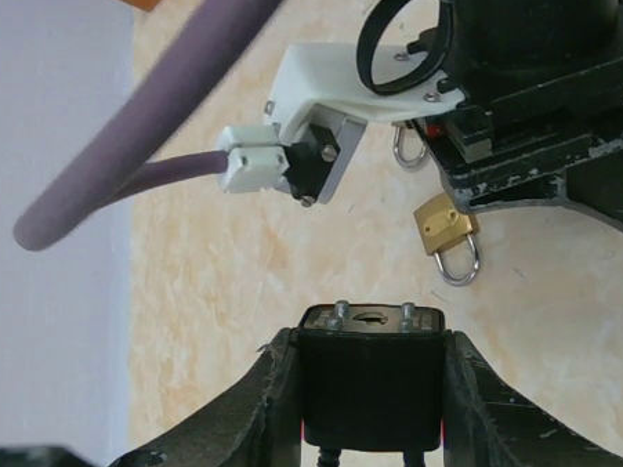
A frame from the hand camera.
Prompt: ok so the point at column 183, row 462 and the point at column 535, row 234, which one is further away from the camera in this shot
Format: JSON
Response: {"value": "point at column 535, row 234"}

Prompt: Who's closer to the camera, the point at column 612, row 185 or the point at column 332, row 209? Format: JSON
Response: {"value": "point at column 612, row 185"}

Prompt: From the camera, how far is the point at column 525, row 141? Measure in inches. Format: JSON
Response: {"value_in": 7.6}

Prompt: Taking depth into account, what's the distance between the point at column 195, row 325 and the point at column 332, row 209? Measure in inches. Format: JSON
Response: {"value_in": 8.0}

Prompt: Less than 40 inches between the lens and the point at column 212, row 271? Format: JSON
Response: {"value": true}

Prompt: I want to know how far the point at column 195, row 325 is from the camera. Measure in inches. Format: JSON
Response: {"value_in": 22.7}

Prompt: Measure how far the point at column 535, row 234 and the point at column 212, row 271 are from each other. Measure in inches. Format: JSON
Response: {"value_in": 12.7}

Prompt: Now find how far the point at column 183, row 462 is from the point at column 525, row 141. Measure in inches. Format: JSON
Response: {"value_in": 6.3}

